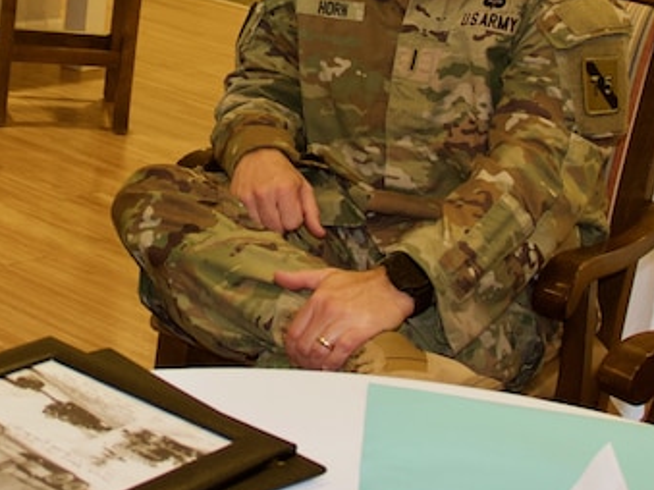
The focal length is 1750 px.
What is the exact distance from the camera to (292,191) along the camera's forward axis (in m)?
2.54

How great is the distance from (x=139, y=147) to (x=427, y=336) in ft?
8.95

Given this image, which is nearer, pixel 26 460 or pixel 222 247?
pixel 26 460

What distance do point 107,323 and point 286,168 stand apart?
4.23 feet

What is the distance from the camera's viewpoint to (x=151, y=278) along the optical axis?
2.59m

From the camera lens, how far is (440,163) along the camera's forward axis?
2612mm

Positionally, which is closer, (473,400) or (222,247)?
(473,400)

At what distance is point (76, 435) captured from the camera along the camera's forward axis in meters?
1.39

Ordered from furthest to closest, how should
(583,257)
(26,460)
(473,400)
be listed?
(583,257) → (473,400) → (26,460)

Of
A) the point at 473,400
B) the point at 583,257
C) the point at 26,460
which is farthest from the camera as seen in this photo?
the point at 583,257

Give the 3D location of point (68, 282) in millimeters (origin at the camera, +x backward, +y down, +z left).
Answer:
(-3944, 87, 587)

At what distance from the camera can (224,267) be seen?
2.44 metres

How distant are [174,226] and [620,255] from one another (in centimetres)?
62

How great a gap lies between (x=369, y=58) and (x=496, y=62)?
0.19 meters

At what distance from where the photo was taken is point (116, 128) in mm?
5183

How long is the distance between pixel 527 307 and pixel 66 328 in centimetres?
141

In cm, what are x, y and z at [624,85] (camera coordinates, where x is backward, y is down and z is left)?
(-255, -23, -42)

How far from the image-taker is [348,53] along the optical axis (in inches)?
104

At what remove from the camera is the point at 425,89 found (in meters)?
2.60

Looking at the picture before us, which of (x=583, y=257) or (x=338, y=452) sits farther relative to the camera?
(x=583, y=257)

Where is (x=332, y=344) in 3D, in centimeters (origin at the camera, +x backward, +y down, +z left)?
(-229, 13, -1)

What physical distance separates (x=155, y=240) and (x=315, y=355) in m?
0.36

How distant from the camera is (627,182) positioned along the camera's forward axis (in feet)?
8.69
